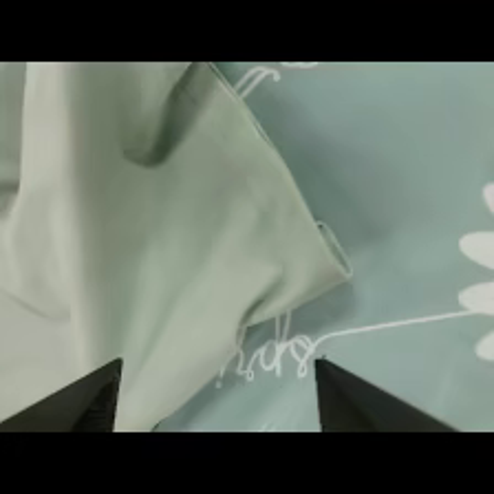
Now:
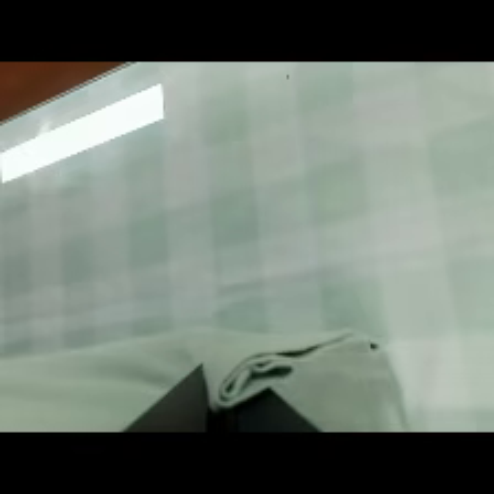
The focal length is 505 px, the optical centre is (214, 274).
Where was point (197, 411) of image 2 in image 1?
on the gripper
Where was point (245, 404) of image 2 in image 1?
on the gripper
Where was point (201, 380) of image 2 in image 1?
on the gripper
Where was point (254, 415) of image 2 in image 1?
on the gripper
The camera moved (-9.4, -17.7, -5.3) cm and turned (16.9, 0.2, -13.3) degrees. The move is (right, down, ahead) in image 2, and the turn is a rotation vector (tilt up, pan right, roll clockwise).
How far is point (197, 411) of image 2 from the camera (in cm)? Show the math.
Match in image 1: it moves with the camera, so can't triangulate
Estimated depth: about 14.5 cm
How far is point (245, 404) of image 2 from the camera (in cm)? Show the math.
Match in image 1: it moves with the camera, so can't triangulate
Estimated depth: about 15.0 cm
